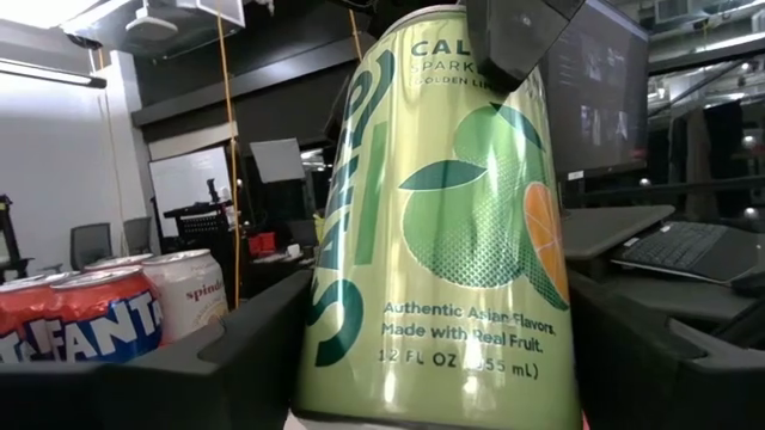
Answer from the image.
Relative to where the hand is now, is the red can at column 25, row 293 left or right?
Left
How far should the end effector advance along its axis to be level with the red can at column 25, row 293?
13.9 cm
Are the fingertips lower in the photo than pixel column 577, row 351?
No
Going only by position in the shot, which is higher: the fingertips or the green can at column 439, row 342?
The fingertips
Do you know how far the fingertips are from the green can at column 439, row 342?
4.2 cm
